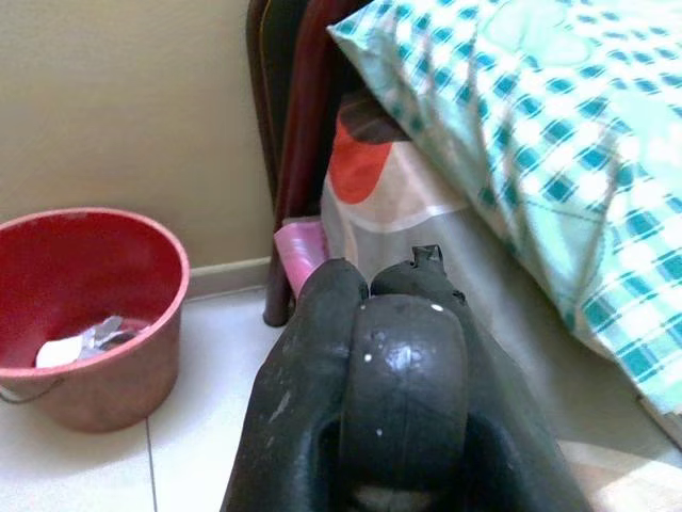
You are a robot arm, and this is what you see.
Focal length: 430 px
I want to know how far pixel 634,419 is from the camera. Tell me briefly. Along the camera's viewing axis, pixel 634,419 is 274 millimeters out.
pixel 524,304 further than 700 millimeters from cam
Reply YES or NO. NO
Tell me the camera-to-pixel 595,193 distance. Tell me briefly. Measured from the camera, pixel 595,193 is 255 millimeters away.
